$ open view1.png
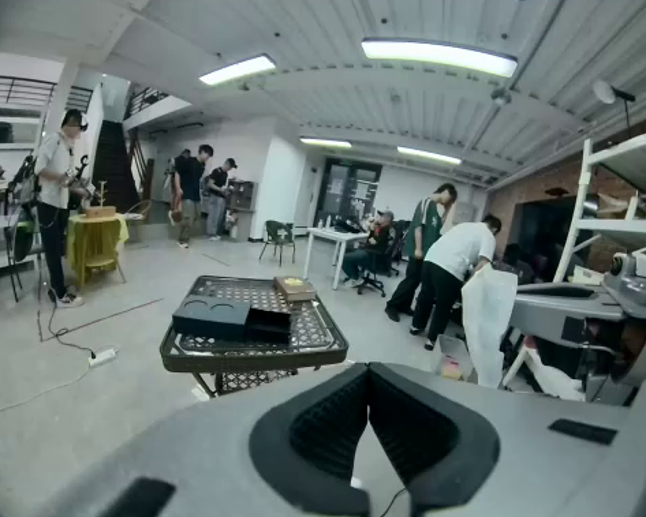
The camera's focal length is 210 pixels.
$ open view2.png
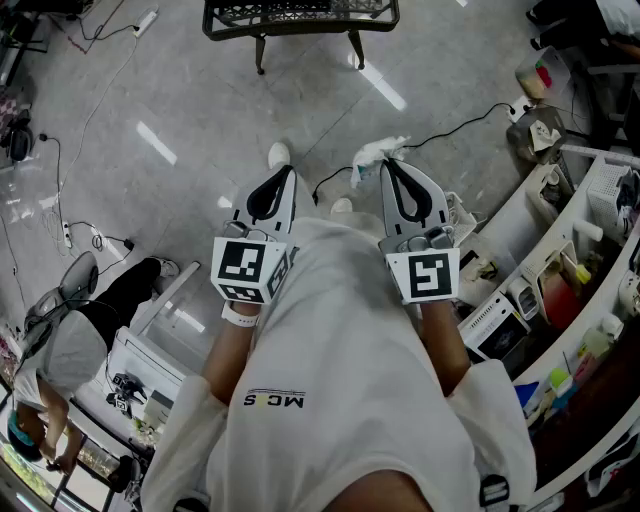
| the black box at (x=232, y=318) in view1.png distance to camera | 65 cm |
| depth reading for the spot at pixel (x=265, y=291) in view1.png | 106 cm |
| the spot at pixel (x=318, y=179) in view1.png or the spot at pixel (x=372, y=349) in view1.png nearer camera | the spot at pixel (x=372, y=349) in view1.png |
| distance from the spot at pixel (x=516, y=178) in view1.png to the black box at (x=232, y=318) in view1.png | 439 cm |
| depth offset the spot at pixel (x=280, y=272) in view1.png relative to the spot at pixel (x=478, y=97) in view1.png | 168 cm |
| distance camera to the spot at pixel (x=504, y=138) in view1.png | 219 cm |
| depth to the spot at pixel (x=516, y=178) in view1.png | 250 cm |
